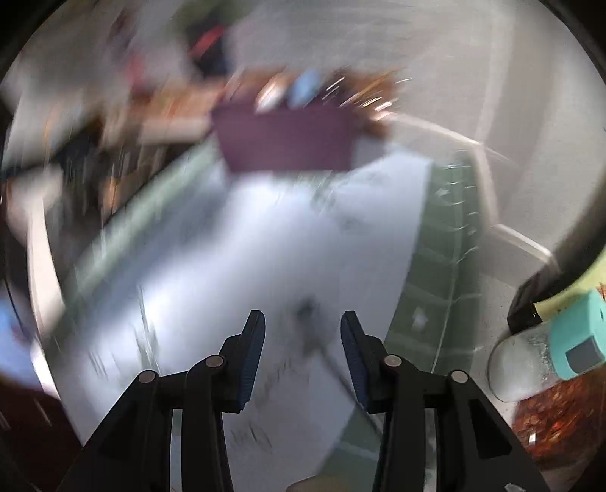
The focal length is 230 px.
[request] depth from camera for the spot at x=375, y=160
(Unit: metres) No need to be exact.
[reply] About 0.31 m
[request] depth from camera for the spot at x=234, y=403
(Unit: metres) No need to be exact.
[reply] About 0.06 m
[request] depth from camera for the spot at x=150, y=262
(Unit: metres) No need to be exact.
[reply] About 0.23 m
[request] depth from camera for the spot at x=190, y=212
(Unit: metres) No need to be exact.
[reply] About 0.27 m
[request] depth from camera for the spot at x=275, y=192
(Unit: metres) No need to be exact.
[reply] About 0.28 m
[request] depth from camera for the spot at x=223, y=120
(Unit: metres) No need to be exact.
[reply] About 0.23 m
